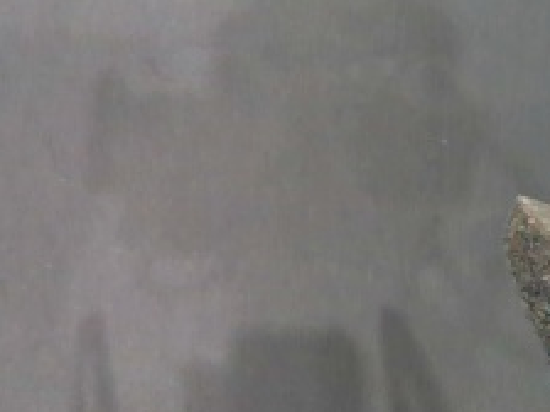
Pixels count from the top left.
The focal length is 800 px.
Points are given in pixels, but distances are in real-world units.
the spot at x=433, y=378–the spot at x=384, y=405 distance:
1.8 cm
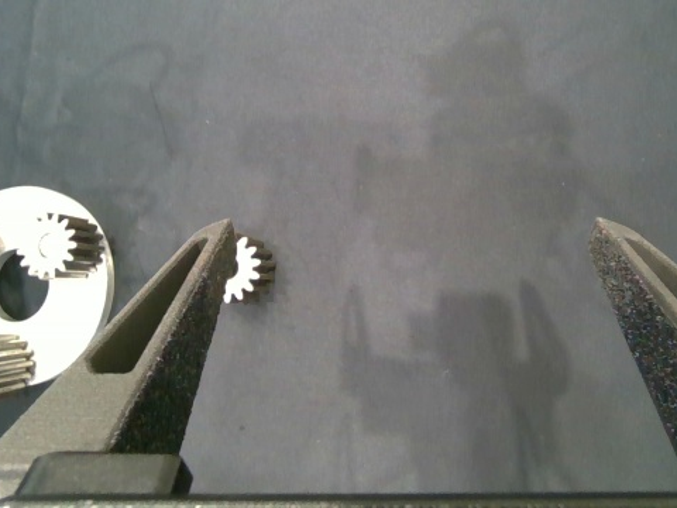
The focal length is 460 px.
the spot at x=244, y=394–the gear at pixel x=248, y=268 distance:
8.5 cm
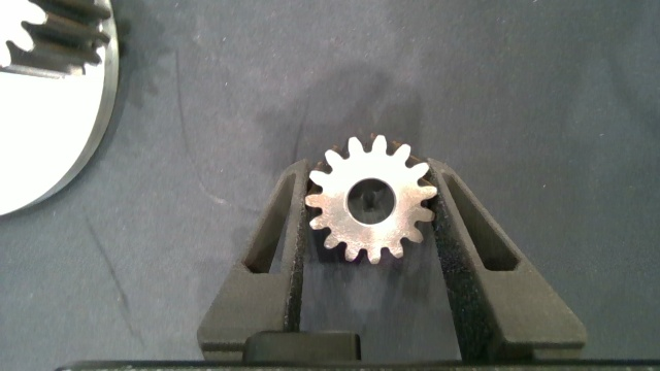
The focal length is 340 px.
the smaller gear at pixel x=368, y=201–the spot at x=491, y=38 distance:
7.1 cm
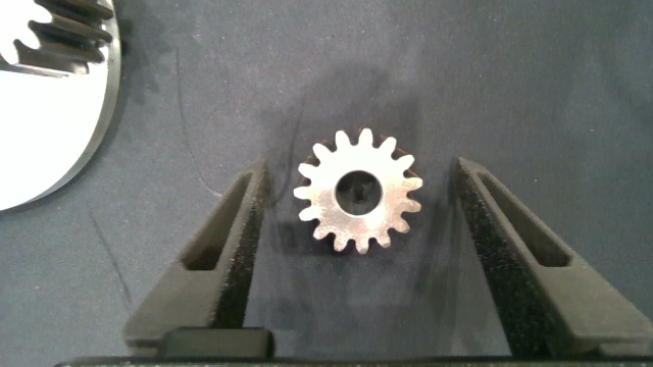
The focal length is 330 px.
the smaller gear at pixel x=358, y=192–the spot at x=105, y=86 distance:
10.2 cm
